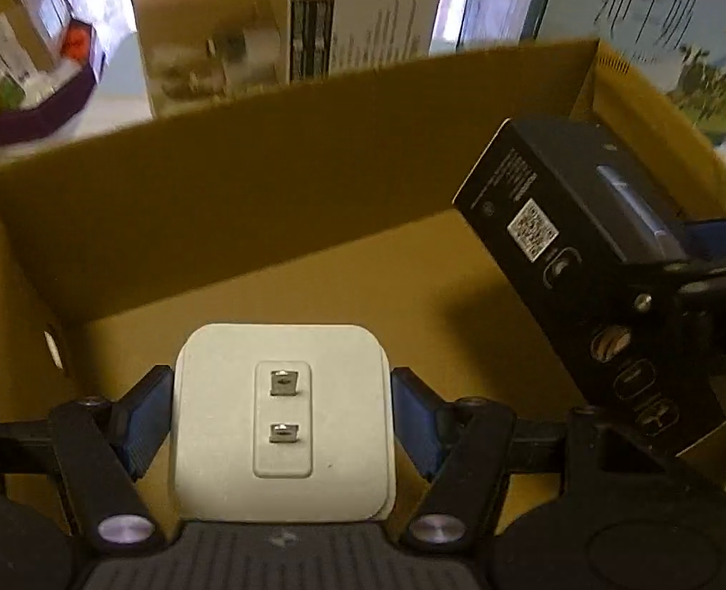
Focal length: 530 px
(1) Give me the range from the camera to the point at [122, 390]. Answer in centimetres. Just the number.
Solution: 25.0
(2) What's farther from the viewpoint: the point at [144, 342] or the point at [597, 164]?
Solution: point at [144, 342]
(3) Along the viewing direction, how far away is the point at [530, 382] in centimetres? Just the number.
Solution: 27.5
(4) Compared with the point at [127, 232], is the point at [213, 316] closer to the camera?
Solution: no
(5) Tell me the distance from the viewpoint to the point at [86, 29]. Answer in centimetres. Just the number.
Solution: 75.1
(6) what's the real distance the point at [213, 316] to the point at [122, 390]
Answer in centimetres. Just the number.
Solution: 6.3
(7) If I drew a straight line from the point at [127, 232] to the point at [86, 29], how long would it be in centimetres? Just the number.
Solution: 77.7
